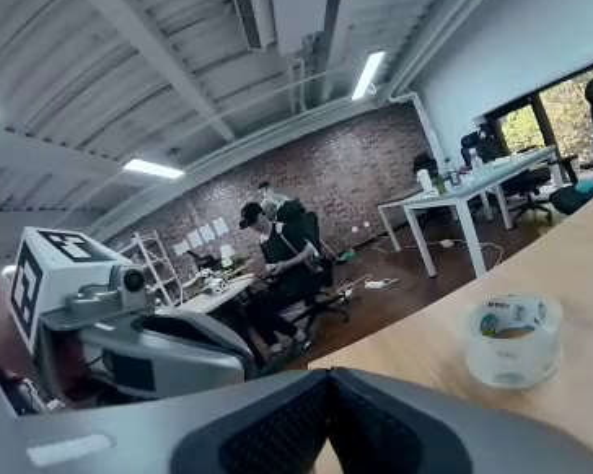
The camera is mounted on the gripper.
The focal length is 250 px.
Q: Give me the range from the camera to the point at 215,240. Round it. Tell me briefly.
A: Close to 4.1 metres.
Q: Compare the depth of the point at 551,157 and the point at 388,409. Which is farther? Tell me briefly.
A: The point at 551,157 lies farther out.
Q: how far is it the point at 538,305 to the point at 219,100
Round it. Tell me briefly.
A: About 3.5 metres apart.
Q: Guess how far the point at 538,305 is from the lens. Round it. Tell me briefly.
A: About 0.2 metres.
